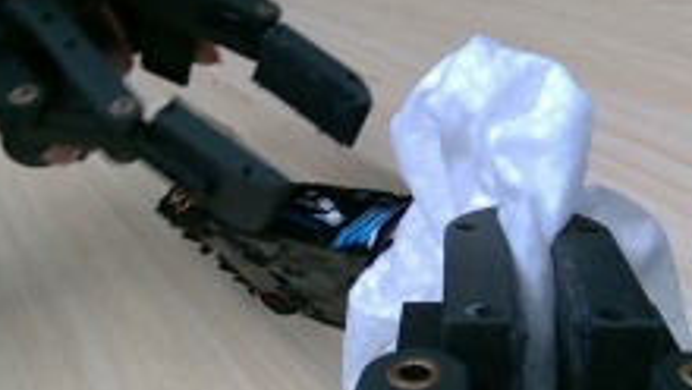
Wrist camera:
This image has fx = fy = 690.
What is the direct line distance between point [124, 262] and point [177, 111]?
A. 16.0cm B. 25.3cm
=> A.
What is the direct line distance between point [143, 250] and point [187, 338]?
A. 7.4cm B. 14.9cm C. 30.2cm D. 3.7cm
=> A.
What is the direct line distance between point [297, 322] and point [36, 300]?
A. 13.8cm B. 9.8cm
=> A.
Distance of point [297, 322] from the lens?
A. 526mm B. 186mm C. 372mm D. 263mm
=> D.
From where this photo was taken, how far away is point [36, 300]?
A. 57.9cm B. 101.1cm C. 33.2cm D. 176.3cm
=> C.
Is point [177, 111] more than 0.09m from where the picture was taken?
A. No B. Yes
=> B.
